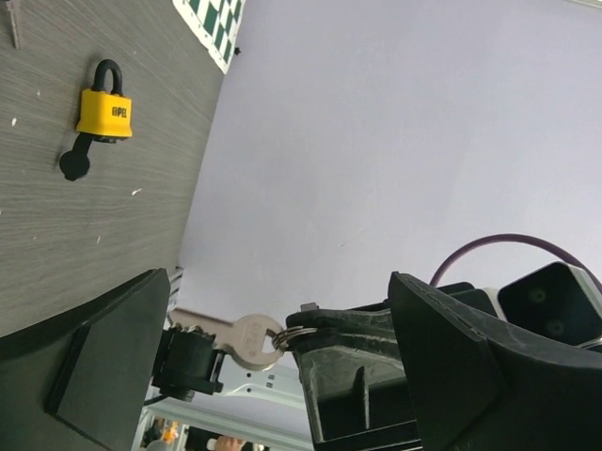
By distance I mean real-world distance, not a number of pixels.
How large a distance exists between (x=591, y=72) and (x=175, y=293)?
3.070 ft

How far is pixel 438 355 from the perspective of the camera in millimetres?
102

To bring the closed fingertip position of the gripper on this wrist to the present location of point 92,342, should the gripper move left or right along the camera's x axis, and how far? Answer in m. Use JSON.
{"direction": "left", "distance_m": 0.037}

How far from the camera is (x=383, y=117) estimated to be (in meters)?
0.815

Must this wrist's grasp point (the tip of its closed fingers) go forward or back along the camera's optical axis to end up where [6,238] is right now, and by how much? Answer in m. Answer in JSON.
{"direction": "forward", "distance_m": 0.128}

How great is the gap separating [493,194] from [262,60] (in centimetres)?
53.2

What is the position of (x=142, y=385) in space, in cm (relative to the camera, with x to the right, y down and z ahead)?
(-4.8, 4.8, 11.9)

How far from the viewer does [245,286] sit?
829 mm

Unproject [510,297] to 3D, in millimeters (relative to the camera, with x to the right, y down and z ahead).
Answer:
(118, 41, 234)

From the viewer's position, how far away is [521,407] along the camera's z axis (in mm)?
68

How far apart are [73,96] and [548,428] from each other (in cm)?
35.8

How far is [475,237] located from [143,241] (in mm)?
631

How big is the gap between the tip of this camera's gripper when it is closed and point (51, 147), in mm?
250

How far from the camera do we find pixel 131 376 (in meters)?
0.111

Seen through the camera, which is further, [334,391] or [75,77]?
[75,77]

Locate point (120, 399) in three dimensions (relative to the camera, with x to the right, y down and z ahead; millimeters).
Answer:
(-47, 46, 103)

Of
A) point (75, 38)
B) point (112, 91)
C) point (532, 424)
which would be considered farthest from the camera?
point (112, 91)

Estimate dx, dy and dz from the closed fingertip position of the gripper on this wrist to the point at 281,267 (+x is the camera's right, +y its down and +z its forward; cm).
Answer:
(-3.1, 6.7, 67.9)

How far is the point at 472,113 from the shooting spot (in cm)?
81.7

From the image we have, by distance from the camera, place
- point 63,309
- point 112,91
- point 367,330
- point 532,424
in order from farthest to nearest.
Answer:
point 63,309
point 112,91
point 367,330
point 532,424

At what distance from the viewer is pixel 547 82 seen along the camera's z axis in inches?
32.14

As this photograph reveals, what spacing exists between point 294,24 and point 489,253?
594 millimetres

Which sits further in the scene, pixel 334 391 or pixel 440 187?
pixel 440 187

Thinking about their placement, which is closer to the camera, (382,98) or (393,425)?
(393,425)

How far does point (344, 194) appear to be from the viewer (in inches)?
32.34

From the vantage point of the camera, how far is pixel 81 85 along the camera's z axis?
0.319 metres

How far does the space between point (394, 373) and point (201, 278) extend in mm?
701
